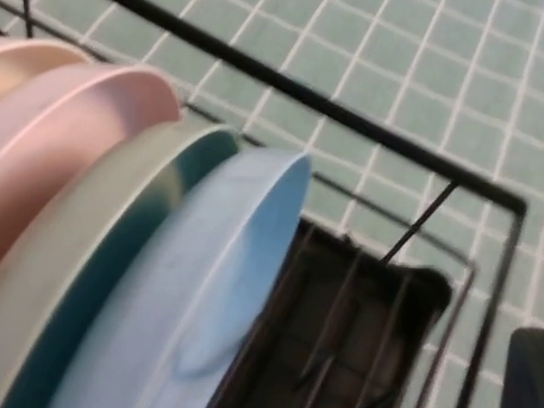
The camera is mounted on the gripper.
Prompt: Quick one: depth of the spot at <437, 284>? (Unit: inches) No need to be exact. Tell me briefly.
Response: The spot at <437, 284> lies at roughly 16 in from the camera.

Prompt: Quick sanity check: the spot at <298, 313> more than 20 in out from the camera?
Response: No

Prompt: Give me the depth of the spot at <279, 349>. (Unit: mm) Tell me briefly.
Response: The distance from the camera to the spot at <279, 349> is 374 mm.

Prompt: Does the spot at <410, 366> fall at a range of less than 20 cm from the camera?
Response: No

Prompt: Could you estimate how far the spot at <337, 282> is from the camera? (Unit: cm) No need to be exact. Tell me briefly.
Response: Along the camera's viewing axis, the spot at <337, 282> is 41 cm out.

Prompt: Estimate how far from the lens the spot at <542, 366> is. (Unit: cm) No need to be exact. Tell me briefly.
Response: The spot at <542, 366> appears at a camera distance of 10 cm.

